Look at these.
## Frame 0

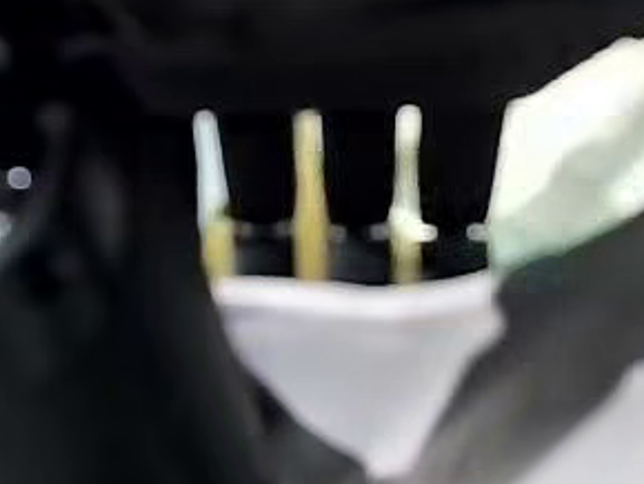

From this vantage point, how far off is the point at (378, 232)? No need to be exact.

Somewhere near 0.12 m.

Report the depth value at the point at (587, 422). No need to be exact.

Maybe 0.08 m.

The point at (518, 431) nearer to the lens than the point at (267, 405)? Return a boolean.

true

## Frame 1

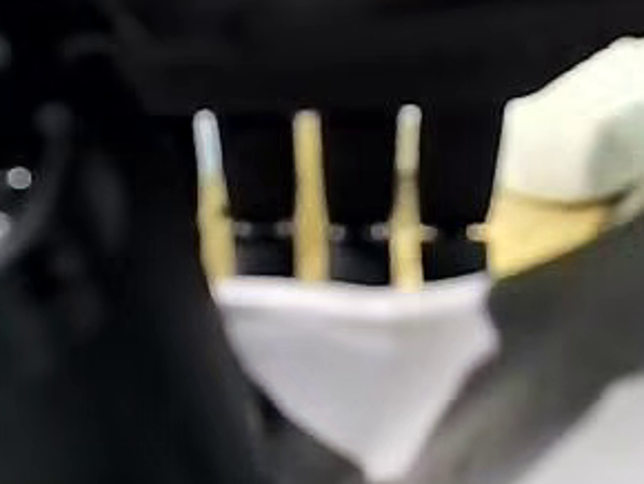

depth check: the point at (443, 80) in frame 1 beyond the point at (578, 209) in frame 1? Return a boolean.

false

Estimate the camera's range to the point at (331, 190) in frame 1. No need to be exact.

0.12 m.

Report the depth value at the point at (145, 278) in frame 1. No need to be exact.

Roughly 0.06 m.

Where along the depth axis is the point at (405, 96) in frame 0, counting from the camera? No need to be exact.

0.06 m.

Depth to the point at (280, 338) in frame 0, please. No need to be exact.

I'd estimate 0.10 m.

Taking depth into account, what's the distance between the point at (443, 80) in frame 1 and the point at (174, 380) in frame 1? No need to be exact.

It's about 0.04 m.

